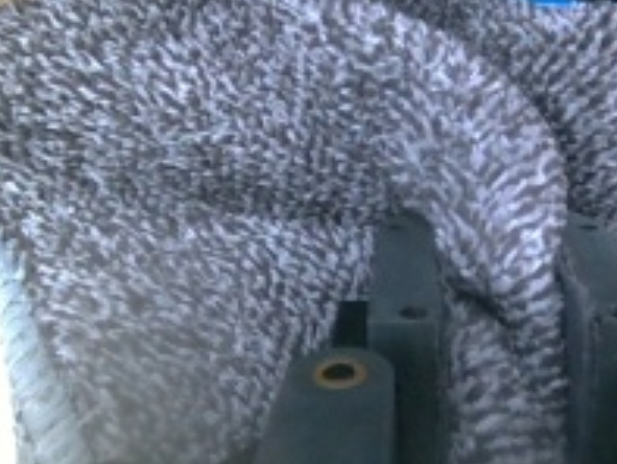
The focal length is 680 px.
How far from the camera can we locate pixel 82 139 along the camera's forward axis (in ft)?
0.300

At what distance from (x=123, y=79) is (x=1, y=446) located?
0.082 m

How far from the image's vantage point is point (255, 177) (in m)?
0.088

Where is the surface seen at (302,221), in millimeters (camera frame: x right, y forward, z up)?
(0, 88, 1)

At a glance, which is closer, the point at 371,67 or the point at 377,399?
the point at 377,399

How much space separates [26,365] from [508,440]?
5.6 cm

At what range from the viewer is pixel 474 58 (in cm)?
8.6

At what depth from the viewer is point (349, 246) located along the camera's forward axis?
0.285 ft

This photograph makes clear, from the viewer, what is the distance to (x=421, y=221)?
84 mm

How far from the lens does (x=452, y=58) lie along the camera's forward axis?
8.6cm

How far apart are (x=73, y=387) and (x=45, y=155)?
29 mm

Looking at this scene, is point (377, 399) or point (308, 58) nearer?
point (377, 399)

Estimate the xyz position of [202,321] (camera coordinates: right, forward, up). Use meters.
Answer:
(-0.012, 0.084, -0.011)

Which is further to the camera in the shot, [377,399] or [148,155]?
[148,155]

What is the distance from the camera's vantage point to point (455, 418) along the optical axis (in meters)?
0.073

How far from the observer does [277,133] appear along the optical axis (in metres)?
0.088

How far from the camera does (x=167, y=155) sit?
0.090 metres

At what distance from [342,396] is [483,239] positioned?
0.088ft

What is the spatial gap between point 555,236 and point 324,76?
36 mm

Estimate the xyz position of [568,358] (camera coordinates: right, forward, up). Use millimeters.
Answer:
(29, 73, -14)
